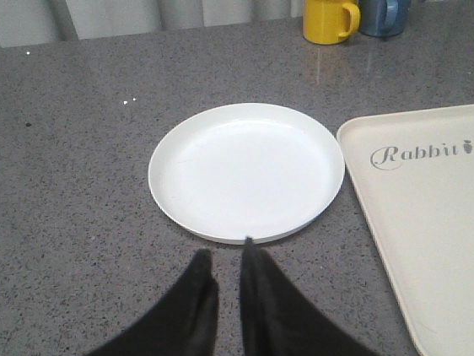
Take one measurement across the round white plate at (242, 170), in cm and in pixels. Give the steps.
True span ≈ 18.1 cm
Opposite edges: (148, 180), (344, 167)
Apparent span = sqrt((344 - 148)^2 + (180 - 167)^2) = 196 px
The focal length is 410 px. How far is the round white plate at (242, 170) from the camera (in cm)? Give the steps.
Depth = focal length * true span / apparent span = 410 * 18.1 / 196 = 37.9 cm
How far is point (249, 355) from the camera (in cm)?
9.9
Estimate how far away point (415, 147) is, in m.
0.408
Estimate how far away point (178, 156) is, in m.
0.427
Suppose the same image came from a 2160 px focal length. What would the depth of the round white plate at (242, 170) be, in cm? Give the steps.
Depth = focal length * true span / apparent span = 2160 * 18.1 / 196 = 199.5 cm
